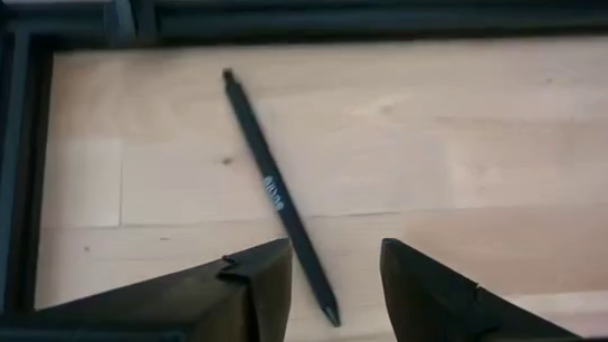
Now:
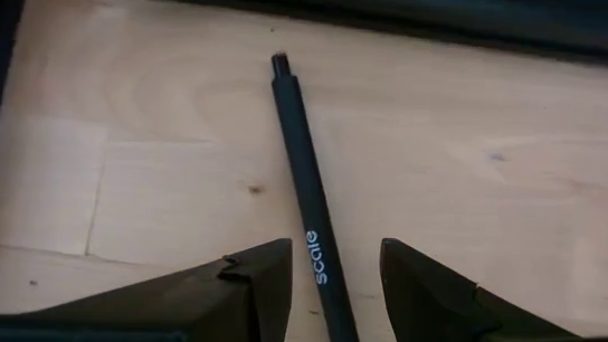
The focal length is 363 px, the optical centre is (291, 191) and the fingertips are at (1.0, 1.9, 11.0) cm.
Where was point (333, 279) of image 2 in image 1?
[287, 206]
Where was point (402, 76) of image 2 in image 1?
[312, 69]
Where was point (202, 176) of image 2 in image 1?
[189, 159]
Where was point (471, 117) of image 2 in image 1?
[364, 88]
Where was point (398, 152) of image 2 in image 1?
[319, 119]
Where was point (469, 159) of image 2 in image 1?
[369, 115]
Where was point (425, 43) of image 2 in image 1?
[323, 46]
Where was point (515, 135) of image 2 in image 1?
[397, 94]
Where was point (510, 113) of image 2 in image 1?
[390, 80]
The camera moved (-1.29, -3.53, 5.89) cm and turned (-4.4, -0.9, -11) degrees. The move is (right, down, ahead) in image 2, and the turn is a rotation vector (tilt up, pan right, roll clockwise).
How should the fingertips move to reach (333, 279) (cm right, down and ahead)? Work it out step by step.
Match in image 1: (287, 206)
Lens distortion: small
With the camera's turn undone = (287, 206) rotated by (4.4, 0.9, 11) degrees = (293, 178)
Parallax in y = 178 - 279 = -101 px
Pixels from centre = 178 - 191 = -13 px
Depth = (focal length · move down - pixels from centre · move ahead) / parallax = (363 · (-3.53) - (-13) · 5.89) / (-101) = (-1281.39 - (-76.57)) / (-101) = -1204.82 / (-101) = 11.9 cm
Right of the camera = (x - centre x) · depth / focal length = (333 - 291) · 11.9 / 363 = 1.4 cm
Down from the camera = (y - centre y) · depth / focal length = (279 - 191) · 11.9 / 363 = 2.9 cm
From the fingertips = (right, down, depth) - fingertips = (1.4, 2.9, 11.9) - (1.0, 1.9, 11.0) = (0.4, 1.0, 0.9) cm
Is that point where the fingertips would close? maybe
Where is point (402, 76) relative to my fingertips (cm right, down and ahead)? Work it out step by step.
Match in image 1: (312, 69)
Lens distortion: small
With the camera's turn undone = (312, 69) rotated by (4.4, 0.9, 11) degrees = (345, 44)
Parallax in x = 345 - 402 = -57 px
Pixels from centre = 345 - 291 = 54 px
Depth = (focal length · move right - pixels from centre · move ahead) / parallax = (363 · (-1.29) - 54 · 5.89) / (-57) = (-468.27 - 318.06) / (-57) = -786.33 / (-57) = 13.8 cm
Right of the camera = (x - centre x) · depth / focal length = (402 - 291) · 13.8 / 363 = 4.2 cm
Down from the camera = (y - centre y) · depth / focal length = (76 - 191) · 13.8 / 363 = -4.4 cm
From the fingertips = (right, down, depth) - fingertips = (4.2, -4.4, 13.8) - (1.0, 1.9, 11.0) = (3.2, -6.3, 2.8) cm
Is that point where the fingertips would close? no
